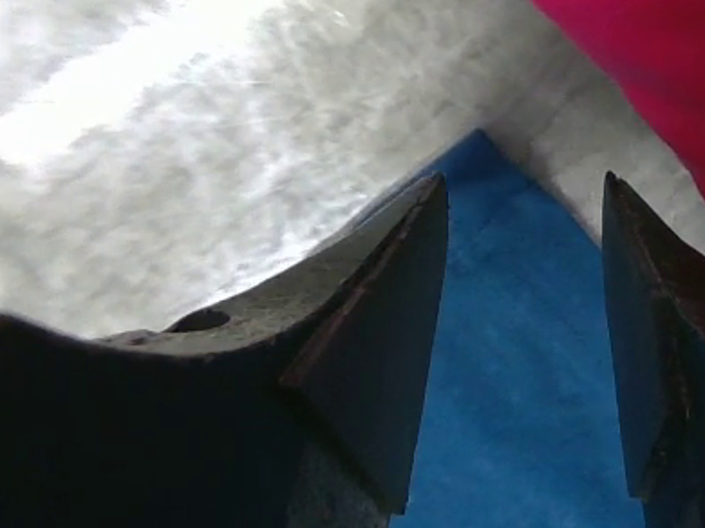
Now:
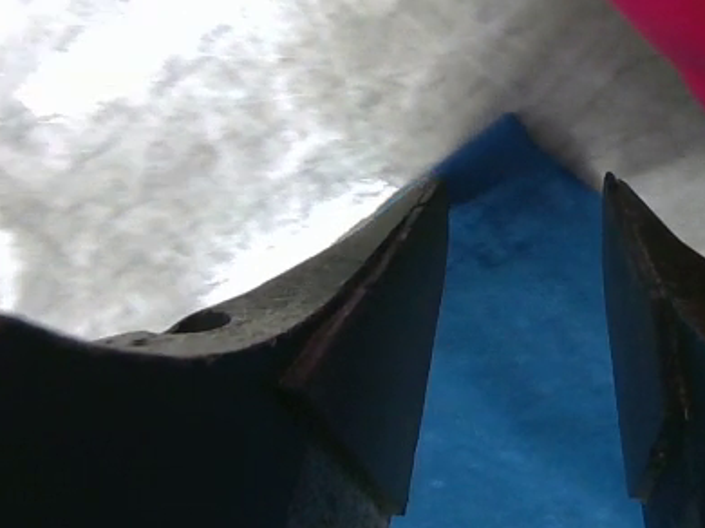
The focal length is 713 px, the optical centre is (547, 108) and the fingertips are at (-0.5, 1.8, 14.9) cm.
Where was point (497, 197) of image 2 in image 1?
[466, 210]
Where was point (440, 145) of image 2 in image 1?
[406, 164]
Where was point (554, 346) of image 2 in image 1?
[522, 354]
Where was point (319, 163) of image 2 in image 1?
[290, 184]
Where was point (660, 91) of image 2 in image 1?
[611, 110]
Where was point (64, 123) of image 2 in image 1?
[44, 149]
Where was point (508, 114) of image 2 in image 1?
[476, 130]
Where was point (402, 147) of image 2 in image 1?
[370, 167]
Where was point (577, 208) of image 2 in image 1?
[544, 219]
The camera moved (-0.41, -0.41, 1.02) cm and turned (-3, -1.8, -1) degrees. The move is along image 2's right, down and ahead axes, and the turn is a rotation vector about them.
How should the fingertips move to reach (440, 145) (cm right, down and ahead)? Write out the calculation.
Match in image 1: (406, 164)
Lens distortion: small
Corrected for the turn = (406, 164) rotated by (3, 1.8, 1) degrees = (429, 124)
Disparity in y = 124 - 145 = -21 px
Pixels from centre = 124 - 108 = 16 px
Depth = (focal length * move down - pixels from centre * move ahead) / disparity = (713 * (-0.41) - 16 * 1.02) / (-21) = (-292.33 - 16.32) / (-21) = -308.65 / (-21) = 14.7 cm
Right of the camera = (x - centre x) * depth / focal length = (440 - 547) * 14.7 / 713 = -2.2 cm
Down from the camera = (y - centre y) * depth / focal length = (145 - 108) * 14.7 / 713 = 0.8 cm
Offset = (right, down, depth) - fingertips = (-2.2, 0.8, 14.7) - (-0.5, 1.8, 14.9) = (-1.7, -1.0, -0.2) cm
Between the fingers? maybe
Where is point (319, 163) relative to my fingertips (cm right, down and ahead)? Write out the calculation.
Match in image 1: (290, 184)
Lens distortion: small
Corrected for the turn = (290, 184) rotated by (3, 1.8, 1) degrees = (315, 142)
Disparity in y = 142 - 163 = -21 px
Pixels from centre = 142 - 108 = 34 px
Depth = (focal length * move down - pixels from centre * move ahead) / disparity = (713 * (-0.41) - 34 * 1.02) / (-21) = (-292.33 - 34.68) / (-21) = -327.01 / (-21) = 15.6 cm
Right of the camera = (x - centre x) * depth / focal length = (319 - 547) * 15.6 / 713 = -5.0 cm
Down from the camera = (y - centre y) * depth / focal length = (163 - 108) * 15.6 / 713 = 1.2 cm
Offset = (right, down, depth) - fingertips = (-5.0, 1.2, 15.6) - (-0.5, 1.8, 14.9) = (-4.5, -0.6, 0.7) cm
Between the fingers? maybe
